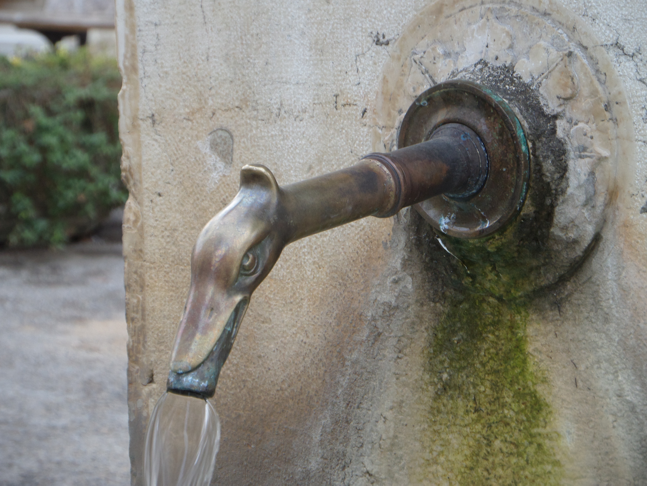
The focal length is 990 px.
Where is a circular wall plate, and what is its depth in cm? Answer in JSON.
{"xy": [496, 148], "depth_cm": 52.5}
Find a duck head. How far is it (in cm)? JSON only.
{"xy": [225, 281], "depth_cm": 42.4}
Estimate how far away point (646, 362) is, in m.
0.502
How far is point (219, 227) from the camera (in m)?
0.428
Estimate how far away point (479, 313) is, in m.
0.574
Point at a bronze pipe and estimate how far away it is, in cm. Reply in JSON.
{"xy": [296, 219], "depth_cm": 44.5}
